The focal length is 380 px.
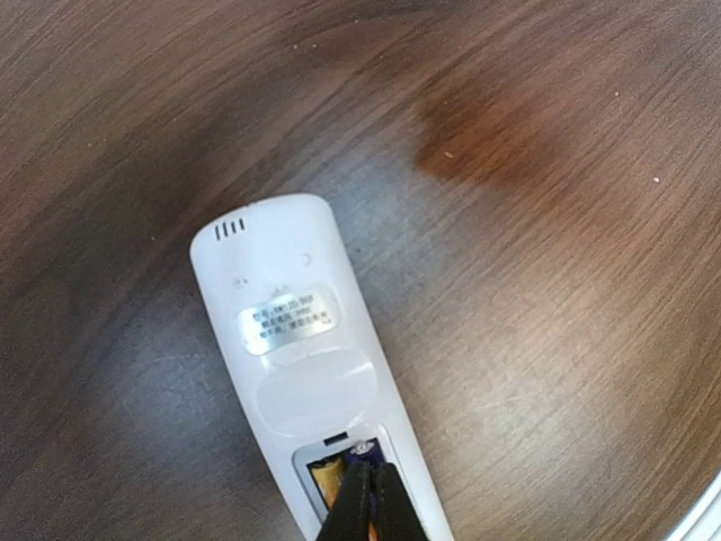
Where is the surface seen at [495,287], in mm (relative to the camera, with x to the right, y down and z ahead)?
(38, 2, 112)

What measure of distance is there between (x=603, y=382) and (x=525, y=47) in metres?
0.12

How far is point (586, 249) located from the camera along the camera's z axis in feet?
0.37

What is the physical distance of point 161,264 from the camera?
107mm

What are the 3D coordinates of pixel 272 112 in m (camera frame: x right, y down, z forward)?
(-0.031, -0.054, 0.110)

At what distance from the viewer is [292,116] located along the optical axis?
0.361ft

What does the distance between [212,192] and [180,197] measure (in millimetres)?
11

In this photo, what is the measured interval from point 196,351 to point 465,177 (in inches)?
3.89

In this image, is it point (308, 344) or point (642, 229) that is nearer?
point (308, 344)

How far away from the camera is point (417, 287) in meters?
0.11

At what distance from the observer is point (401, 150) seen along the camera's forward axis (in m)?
0.11

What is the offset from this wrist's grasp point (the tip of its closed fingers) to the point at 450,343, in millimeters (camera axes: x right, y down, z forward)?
(23, -35, 18)

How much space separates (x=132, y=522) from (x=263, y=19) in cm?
19.1

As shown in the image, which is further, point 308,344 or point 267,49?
point 267,49

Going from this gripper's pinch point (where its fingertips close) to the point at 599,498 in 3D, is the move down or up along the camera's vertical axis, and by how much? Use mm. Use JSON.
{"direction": "down", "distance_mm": 31}

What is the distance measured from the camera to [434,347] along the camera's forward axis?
110 millimetres

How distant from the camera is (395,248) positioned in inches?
4.35

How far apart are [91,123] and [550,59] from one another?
6.83 inches

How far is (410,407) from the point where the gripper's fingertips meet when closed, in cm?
2.5

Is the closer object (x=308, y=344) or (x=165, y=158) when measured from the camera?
(x=308, y=344)

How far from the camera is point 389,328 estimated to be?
0.360 feet

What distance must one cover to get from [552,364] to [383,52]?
11.8 cm

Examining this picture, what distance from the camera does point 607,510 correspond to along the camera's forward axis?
4.42 inches

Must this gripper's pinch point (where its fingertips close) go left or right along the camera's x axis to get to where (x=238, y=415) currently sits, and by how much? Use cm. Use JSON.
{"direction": "left", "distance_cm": 4.2}

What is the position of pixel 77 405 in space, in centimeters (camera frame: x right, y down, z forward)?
(-10.6, 4.4, 10.4)
